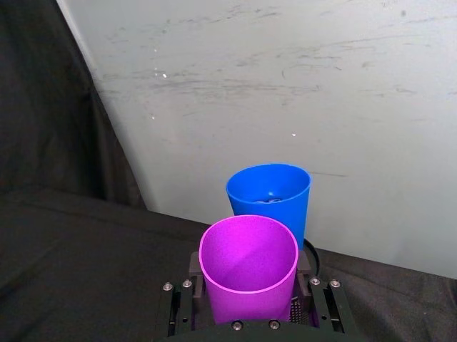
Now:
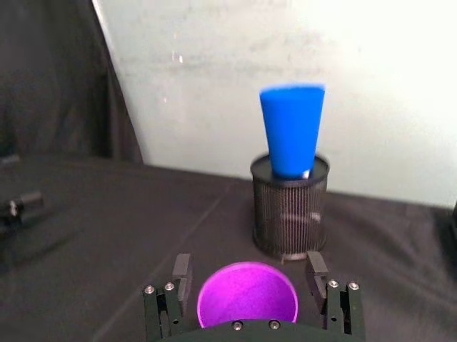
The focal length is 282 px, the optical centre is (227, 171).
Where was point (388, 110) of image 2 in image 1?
[401, 133]
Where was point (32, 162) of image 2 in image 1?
[12, 203]
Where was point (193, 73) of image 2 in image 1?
[179, 91]
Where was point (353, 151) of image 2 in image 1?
[360, 176]
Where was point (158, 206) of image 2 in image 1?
[134, 275]
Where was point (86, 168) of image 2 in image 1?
[65, 212]
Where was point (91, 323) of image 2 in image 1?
out of view
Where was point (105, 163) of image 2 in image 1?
[85, 205]
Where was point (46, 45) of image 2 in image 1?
[15, 73]
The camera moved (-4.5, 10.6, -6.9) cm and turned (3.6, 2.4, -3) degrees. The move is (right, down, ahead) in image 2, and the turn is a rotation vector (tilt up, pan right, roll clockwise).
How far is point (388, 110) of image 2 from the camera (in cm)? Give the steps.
Same point in image 1: (401, 133)
Lens distortion: small
Corrected for the turn = (401, 133) rotated by (-3.6, -2.4, 3) degrees = (385, 160)
Parallax in y = 160 - 110 = 50 px
Pixels from centre = 160 - 171 = -11 px
Depth = (focal length * move down - pixels from centre * move ahead) / parallax = (282 * 10.6 - (-11) * (-6.9)) / 50 = (2989.2 - 75.9) / 50 = 2913.3 / 50 = 58.3 cm
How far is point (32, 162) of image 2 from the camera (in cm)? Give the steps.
Same point in image 1: (12, 203)
Lens distortion: small
Corrected for the turn = (12, 203) rotated by (-3.6, -2.4, 3) degrees = (-11, 210)
Parallax in y = 210 - 162 = 48 px
Pixels from centre = 210 - 171 = 39 px
Depth = (focal length * move down - pixels from centre * move ahead) / parallax = (282 * 10.6 - 39 * (-6.9)) / 48 = (2989.2 - (-269.1)) / 48 = 3258.3 / 48 = 67.9 cm
